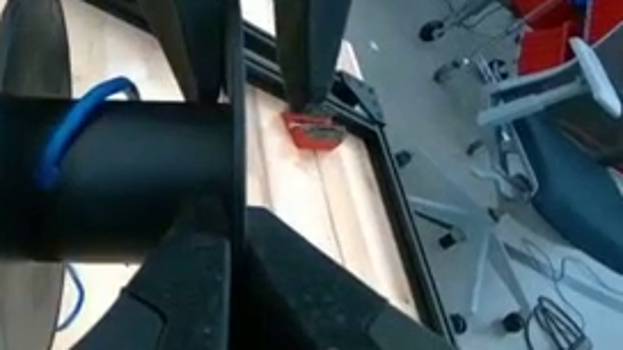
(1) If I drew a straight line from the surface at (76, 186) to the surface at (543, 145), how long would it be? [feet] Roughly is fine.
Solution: They're about 7 feet apart.
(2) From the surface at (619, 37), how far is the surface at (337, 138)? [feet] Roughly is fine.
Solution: 6 feet
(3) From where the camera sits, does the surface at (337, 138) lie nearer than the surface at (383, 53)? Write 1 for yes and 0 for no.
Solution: 1
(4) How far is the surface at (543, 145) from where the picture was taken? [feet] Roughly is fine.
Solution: 7 feet.
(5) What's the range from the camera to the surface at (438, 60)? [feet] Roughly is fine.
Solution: Roughly 12 feet.
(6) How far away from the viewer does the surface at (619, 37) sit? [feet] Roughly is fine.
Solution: 7 feet or so.
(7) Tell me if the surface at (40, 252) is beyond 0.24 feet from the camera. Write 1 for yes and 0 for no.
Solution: 1
